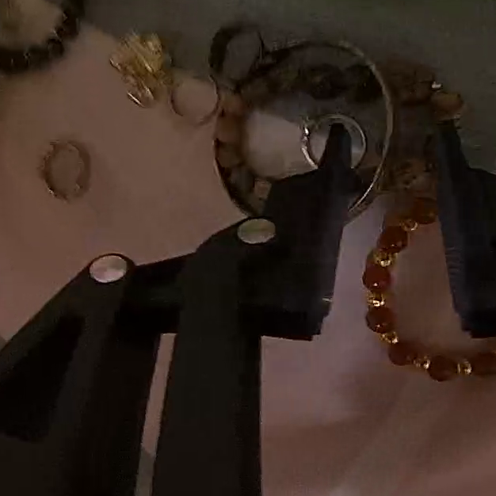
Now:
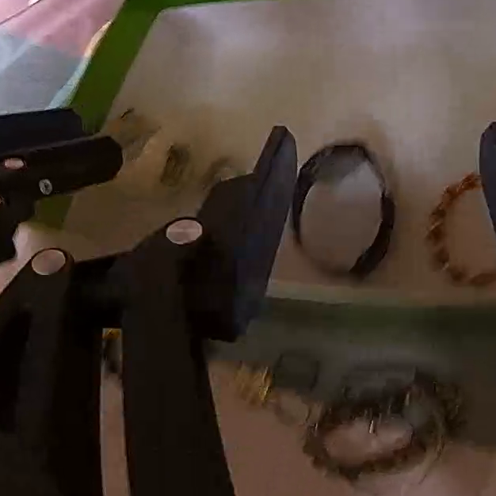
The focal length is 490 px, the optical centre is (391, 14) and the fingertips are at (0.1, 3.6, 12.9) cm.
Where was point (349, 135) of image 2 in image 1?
out of view
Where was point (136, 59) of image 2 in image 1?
out of view
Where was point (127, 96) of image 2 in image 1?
out of view
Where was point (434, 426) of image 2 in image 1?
[384, 128]
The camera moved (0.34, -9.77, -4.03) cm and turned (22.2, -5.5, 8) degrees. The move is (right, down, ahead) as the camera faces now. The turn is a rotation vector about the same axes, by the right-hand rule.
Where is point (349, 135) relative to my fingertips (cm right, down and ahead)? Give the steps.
Match in image 1: out of view, so can't triangulate
Depth by eye ≈ 28.8 cm
Right of the camera ≈ -2.5 cm
Down from the camera ≈ 7.3 cm
Offset = (right, down, depth) − fingertips = (-2.5, 7.3, 28.8) − (0.1, 3.6, 12.9) = (-2.6, 3.7, 15.9) cm
Is that point where the fingertips would close? no
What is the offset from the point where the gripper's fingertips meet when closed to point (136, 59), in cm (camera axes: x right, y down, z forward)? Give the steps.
Match in image 1: out of view, so can't triangulate
Depth by eye ≈ 32.1 cm
Right of the camera ≈ -18.5 cm
Down from the camera ≈ 3.2 cm
Offset = (right, down, depth) − fingertips = (-18.5, 3.2, 32.1) − (0.1, 3.6, 12.9) = (-18.6, -0.4, 19.2) cm
Is that point where the fingertips would close? no
